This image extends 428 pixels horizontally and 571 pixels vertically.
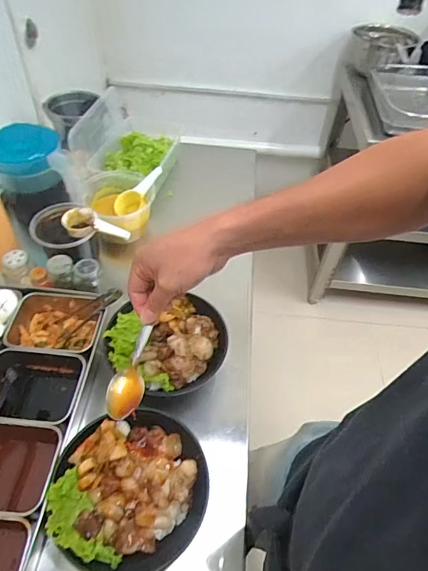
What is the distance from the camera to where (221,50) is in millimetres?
1408

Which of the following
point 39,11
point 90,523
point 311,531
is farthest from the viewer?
point 39,11

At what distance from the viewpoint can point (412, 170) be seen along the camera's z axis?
37.3cm

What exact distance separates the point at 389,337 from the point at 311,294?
414 millimetres

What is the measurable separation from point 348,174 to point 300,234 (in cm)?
7.3

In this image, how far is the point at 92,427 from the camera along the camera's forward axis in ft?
1.640

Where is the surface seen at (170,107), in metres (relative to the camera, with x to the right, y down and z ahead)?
(-0.171, -0.697, 1.581)

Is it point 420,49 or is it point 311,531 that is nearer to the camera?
point 311,531

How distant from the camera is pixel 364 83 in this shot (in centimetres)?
149.4

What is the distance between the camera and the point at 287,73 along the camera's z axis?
5.487ft

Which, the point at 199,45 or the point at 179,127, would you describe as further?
the point at 179,127

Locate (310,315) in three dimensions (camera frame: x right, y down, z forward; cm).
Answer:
(40.6, 12.5, 169.9)

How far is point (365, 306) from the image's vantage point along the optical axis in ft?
5.556

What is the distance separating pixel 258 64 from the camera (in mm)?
1548

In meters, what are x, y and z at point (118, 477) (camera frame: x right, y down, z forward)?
(-0.114, 0.229, 0.483)

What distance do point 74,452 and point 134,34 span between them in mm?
1320

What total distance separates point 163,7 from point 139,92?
1.250 feet

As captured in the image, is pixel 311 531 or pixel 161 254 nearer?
pixel 311 531

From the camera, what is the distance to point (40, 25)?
1287 mm

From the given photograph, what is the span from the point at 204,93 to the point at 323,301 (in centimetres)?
96.1

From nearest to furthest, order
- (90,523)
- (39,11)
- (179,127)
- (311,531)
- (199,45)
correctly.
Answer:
(311,531), (90,523), (39,11), (199,45), (179,127)

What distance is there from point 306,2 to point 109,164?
2.759 ft

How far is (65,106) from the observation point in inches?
36.31
